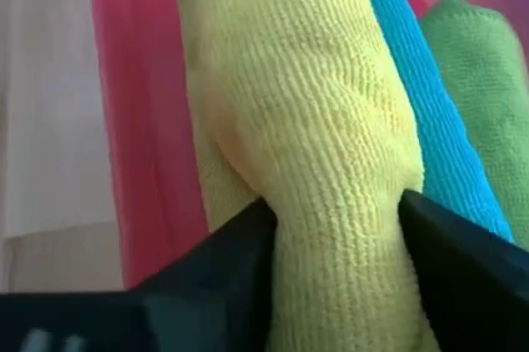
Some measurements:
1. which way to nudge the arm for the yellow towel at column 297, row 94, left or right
left
